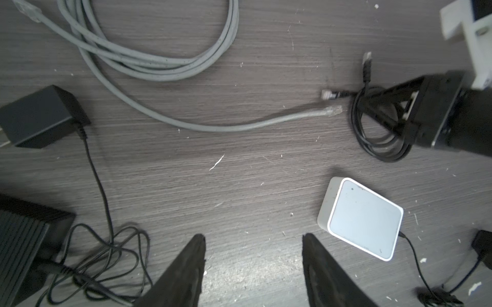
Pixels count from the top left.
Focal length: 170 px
Q: In the camera image, with column numbers increasing rightward, does the black power lead at x=88, y=280 have a larger or smaller column number than the gripper?
A: Smaller
Q: Reading the photo as a north-up map, which of the black power adapter at x=59, y=113 or the black power lead at x=88, y=280 would you reach first when walking in from its southern edge?
A: The black power lead
